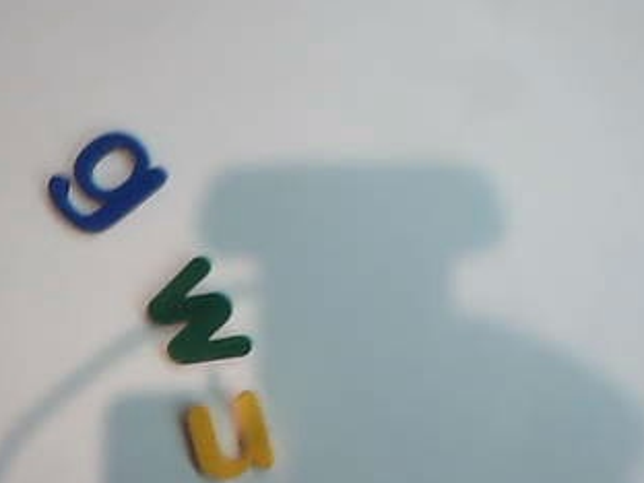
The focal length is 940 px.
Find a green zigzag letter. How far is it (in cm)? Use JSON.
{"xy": [203, 312], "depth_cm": 27.4}
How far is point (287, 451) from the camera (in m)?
0.278
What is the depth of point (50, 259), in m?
0.278
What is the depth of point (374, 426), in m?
0.280
